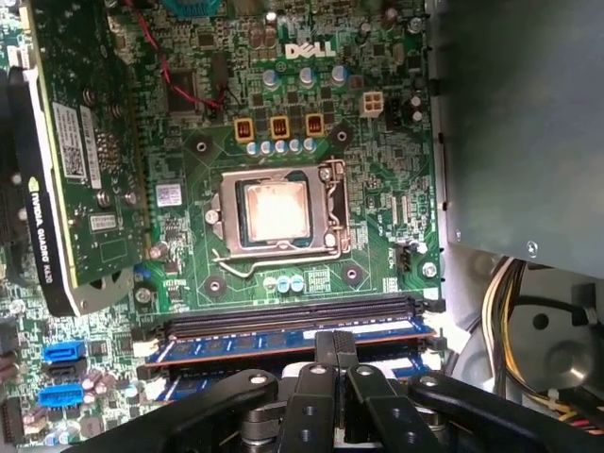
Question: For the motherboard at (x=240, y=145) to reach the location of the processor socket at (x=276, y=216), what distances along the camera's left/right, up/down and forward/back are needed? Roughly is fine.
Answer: right by 2 cm; down by 4 cm; back by 0 cm

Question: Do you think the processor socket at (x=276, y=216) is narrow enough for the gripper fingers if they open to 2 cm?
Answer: no

